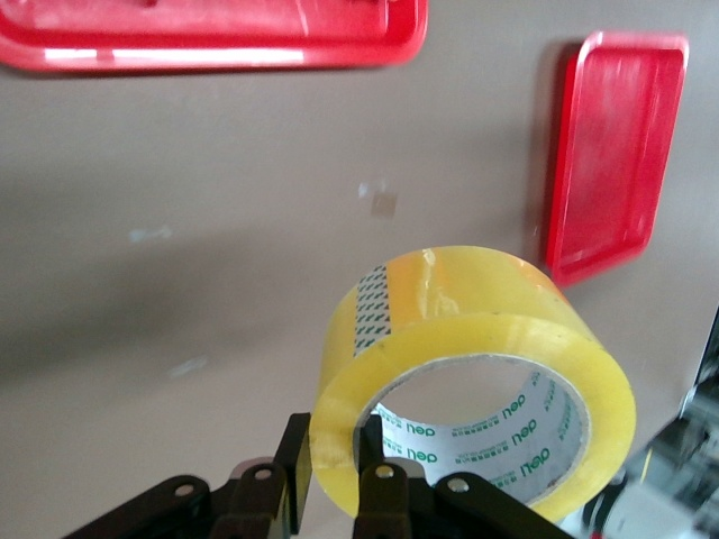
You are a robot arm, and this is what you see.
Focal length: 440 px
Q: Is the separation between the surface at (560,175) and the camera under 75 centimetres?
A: yes
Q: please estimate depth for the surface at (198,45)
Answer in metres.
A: 0.316 metres
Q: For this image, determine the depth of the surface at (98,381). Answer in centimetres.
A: 36.4 centimetres
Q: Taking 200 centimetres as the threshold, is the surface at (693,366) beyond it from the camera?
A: no
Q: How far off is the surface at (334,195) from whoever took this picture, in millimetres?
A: 430 millimetres
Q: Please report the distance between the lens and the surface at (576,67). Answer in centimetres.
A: 51.3 centimetres
